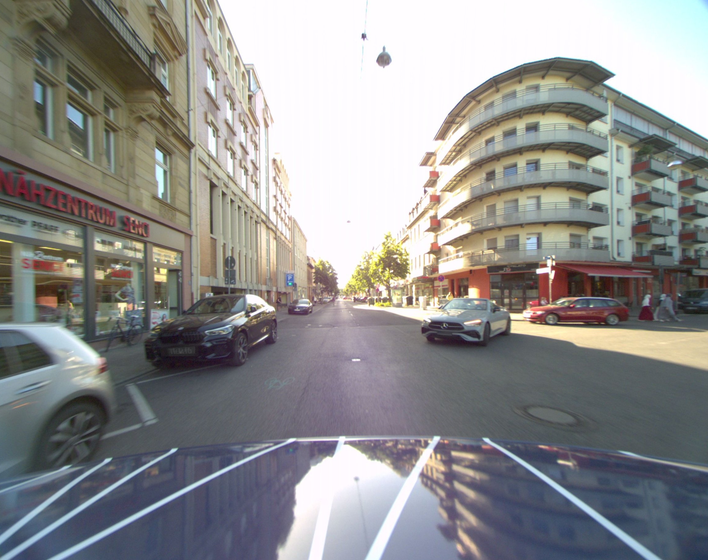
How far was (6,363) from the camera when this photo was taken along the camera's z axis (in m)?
2.08

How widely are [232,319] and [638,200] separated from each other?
118 ft

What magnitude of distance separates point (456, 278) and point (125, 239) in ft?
89.4

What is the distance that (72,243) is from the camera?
7.15 metres

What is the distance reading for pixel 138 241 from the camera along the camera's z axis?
9.38 metres

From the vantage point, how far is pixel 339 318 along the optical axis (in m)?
19.5

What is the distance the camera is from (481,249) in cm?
2446

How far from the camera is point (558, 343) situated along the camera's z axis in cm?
873

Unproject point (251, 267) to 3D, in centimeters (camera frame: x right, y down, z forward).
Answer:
(-834, -99, 2236)

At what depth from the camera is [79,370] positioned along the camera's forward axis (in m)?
2.69

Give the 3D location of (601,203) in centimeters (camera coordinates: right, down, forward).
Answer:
(2088, -638, 2516)

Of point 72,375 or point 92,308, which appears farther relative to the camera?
point 92,308

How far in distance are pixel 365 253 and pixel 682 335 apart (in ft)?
185

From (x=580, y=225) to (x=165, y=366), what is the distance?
28465 mm

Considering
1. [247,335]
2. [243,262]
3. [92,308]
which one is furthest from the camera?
[243,262]

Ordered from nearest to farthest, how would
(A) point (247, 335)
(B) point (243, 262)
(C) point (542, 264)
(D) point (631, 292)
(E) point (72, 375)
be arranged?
(E) point (72, 375) → (A) point (247, 335) → (B) point (243, 262) → (C) point (542, 264) → (D) point (631, 292)

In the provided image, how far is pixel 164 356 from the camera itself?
528cm

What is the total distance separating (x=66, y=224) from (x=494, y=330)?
40.7 feet

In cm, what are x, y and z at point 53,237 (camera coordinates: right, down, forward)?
(-759, -107, 679)

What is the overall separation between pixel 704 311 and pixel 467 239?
61.7 ft

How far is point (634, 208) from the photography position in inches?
1083

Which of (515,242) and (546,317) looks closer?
(546,317)

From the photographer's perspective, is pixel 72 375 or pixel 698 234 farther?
pixel 698 234
